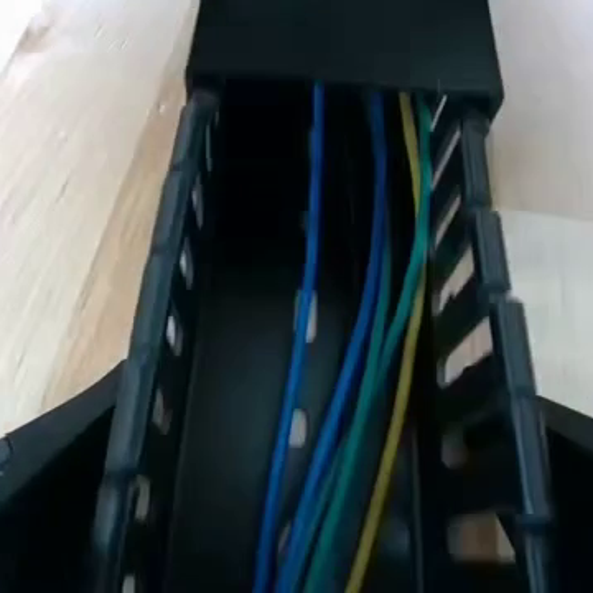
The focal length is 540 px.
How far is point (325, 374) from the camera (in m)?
0.12
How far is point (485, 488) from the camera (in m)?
0.08
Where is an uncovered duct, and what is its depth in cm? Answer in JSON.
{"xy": [157, 330], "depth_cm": 7.9}
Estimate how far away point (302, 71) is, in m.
0.09
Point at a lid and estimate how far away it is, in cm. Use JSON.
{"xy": [343, 48], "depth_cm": 9.7}
